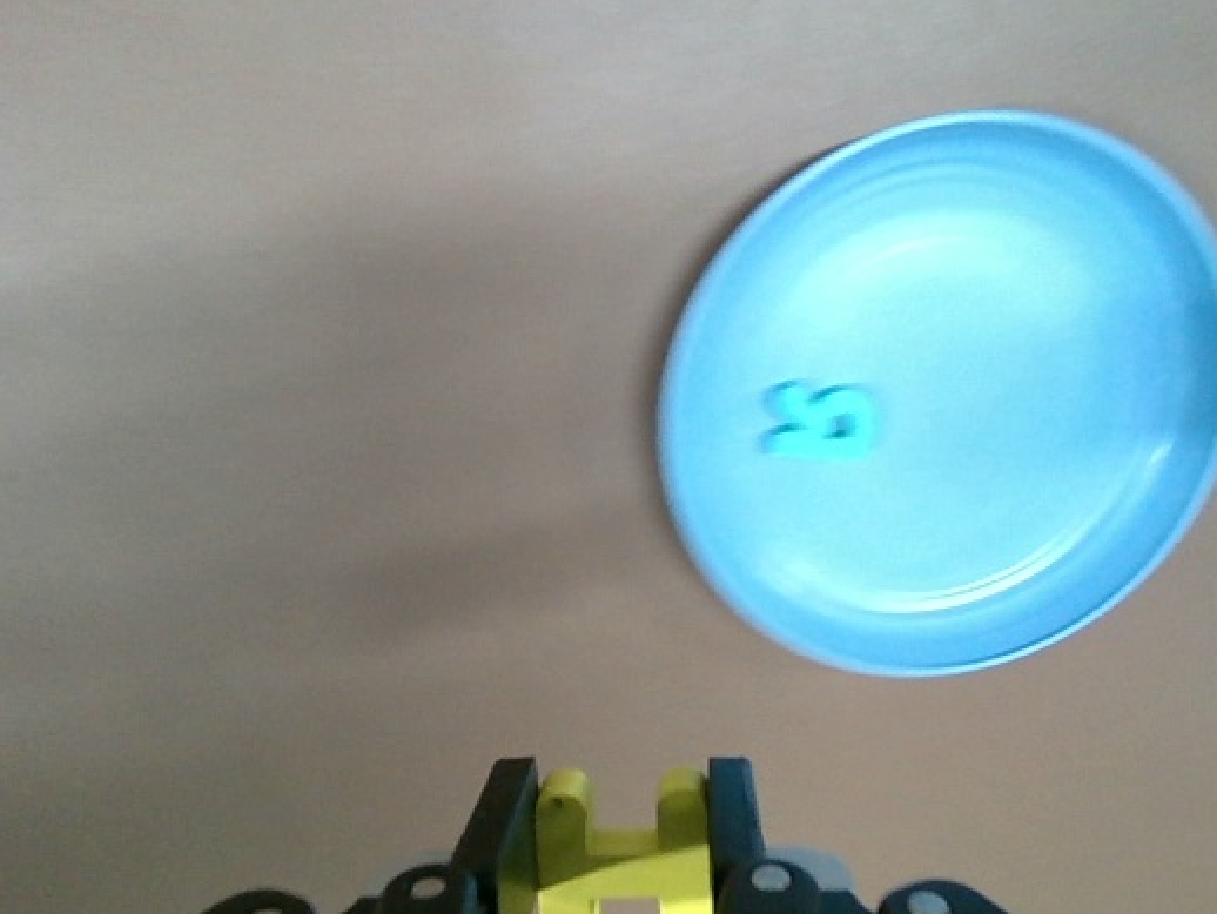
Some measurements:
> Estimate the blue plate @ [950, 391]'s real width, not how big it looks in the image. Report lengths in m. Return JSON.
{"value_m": 0.199}
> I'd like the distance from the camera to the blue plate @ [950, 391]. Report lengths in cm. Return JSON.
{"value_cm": 32.2}
